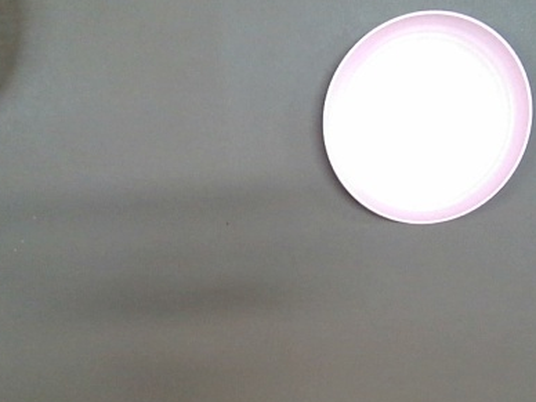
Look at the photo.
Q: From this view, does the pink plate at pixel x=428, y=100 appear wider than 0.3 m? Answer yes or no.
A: No
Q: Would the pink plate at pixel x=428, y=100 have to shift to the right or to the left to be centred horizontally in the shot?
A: left
